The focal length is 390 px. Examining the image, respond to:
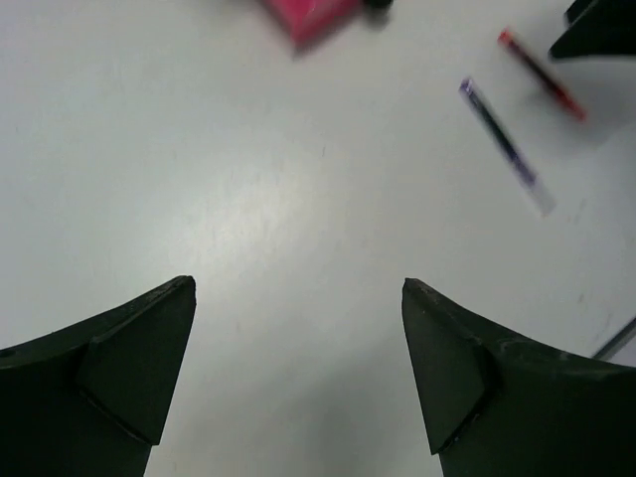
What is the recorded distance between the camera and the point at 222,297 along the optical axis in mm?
312

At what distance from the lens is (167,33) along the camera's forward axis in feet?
1.117

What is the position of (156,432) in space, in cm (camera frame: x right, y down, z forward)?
(-4.6, 5.7, 11.5)

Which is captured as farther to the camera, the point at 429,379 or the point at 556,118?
the point at 556,118

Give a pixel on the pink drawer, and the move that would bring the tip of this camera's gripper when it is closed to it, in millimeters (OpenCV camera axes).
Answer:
(308,15), offset (4, -202, 167)

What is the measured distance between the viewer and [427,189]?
0.344 metres

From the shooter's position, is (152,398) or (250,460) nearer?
(152,398)

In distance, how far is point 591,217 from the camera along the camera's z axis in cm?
35.5

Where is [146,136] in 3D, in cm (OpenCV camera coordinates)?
(-13.7, -8.9, 32.5)

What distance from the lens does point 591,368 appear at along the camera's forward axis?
0.206 ft

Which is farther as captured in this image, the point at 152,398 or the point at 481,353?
the point at 152,398

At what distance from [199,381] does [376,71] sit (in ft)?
1.008

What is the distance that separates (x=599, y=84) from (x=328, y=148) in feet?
0.917

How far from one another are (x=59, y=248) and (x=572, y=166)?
17.86 inches

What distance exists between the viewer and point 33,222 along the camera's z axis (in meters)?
0.306

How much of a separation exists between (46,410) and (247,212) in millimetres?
262

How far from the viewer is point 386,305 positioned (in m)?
0.324

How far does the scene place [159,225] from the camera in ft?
1.034
